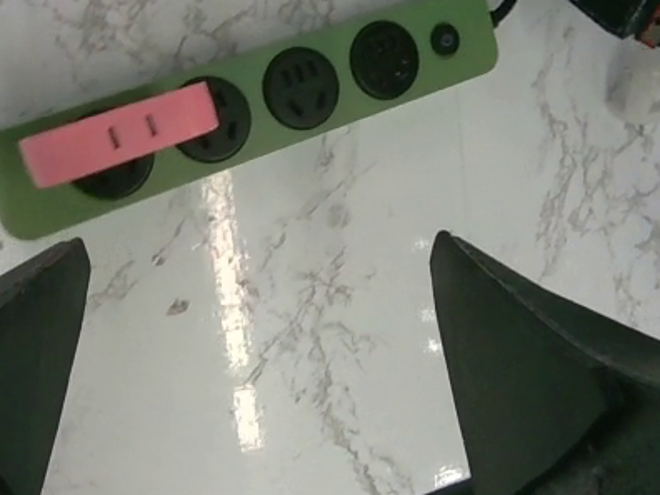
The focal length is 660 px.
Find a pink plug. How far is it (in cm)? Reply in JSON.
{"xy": [90, 145], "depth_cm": 20.6}
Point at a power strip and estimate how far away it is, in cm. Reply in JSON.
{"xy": [300, 87], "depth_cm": 29.2}
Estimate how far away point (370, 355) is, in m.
0.35
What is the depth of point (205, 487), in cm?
32.2
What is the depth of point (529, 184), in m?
0.38
